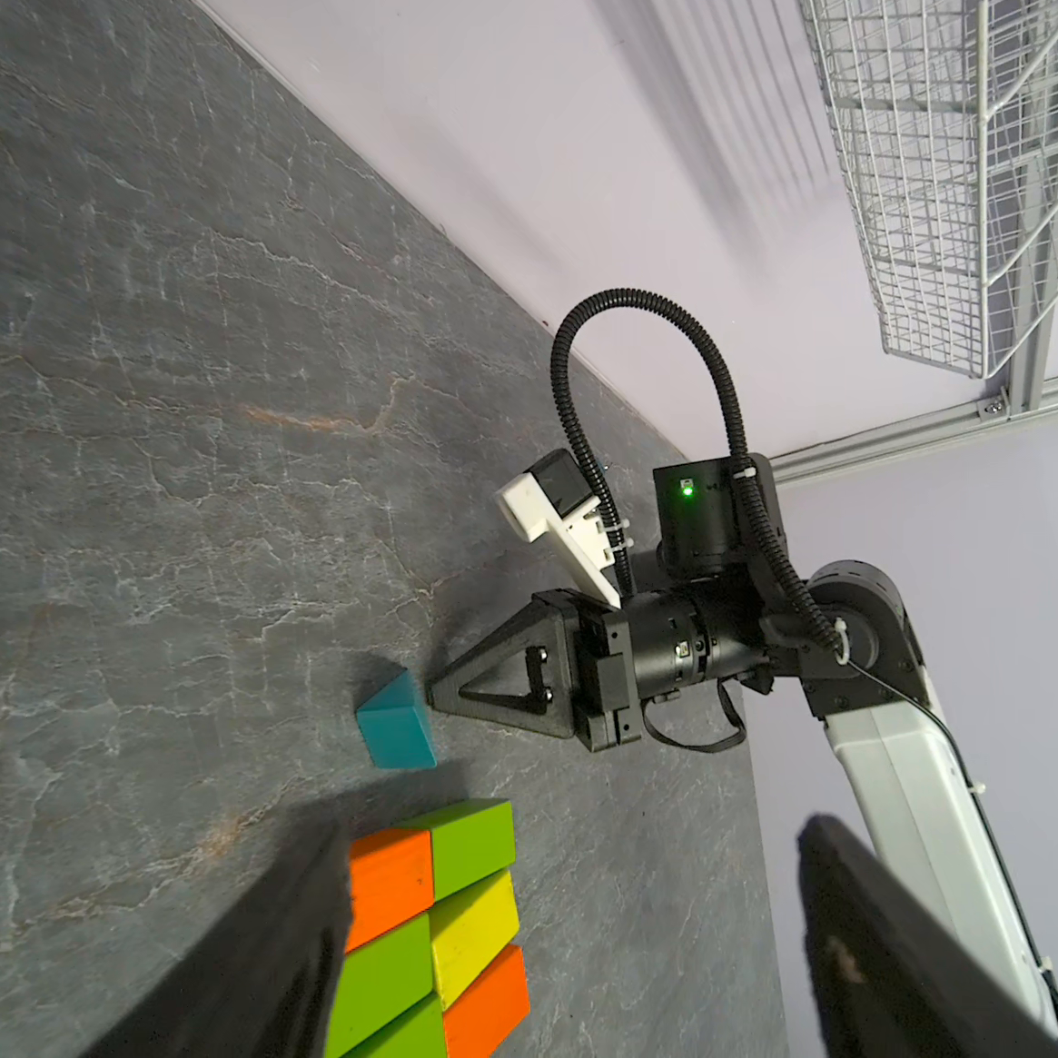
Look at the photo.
The teal triangle located at (397, 722) is roughly 3.3 cm across.
A straight line from the flat rectangle located at (436, 921) to the teal triangle located at (397, 722) would be 8.3 cm long.
